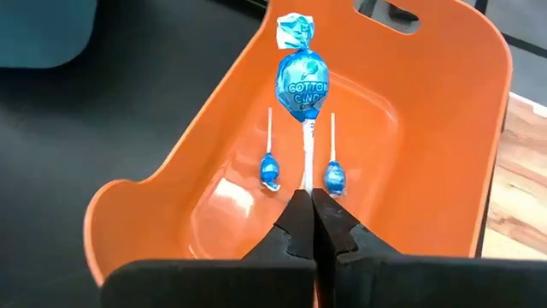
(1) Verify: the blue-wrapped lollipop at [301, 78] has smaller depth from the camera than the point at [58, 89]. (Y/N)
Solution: Y.
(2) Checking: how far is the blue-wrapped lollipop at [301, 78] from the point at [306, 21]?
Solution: 23 mm.
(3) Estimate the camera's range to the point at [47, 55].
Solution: 258 mm.
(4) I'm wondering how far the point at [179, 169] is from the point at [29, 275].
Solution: 153 mm.
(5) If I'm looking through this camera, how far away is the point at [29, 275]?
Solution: 218 mm.
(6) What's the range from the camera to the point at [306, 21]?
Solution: 102 mm.
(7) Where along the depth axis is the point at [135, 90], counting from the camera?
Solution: 286 mm.
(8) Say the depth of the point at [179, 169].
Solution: 203 mm.
